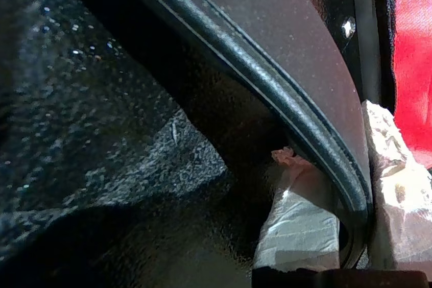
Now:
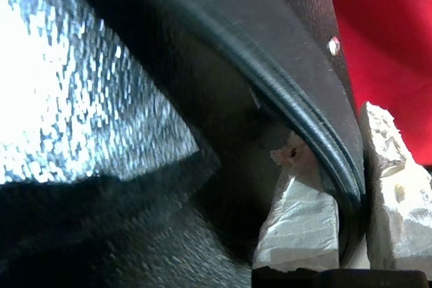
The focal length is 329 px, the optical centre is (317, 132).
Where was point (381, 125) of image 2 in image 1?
on the gripper
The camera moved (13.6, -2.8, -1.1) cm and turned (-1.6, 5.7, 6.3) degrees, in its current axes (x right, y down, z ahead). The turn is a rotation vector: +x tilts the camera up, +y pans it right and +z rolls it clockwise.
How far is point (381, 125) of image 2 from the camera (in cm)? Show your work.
Same point in image 1: it moves with the camera, so can't triangulate
Estimated depth ~ 10.2 cm
